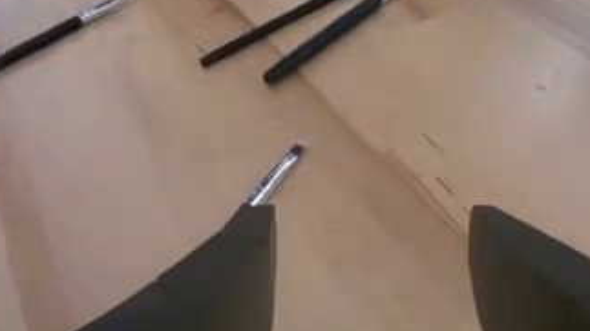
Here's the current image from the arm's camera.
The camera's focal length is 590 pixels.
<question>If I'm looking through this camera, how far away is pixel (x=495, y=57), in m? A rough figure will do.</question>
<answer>about 0.27 m</answer>
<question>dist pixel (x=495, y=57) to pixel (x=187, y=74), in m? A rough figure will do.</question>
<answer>about 0.14 m</answer>
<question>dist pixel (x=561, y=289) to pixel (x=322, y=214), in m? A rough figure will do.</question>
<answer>about 0.14 m</answer>
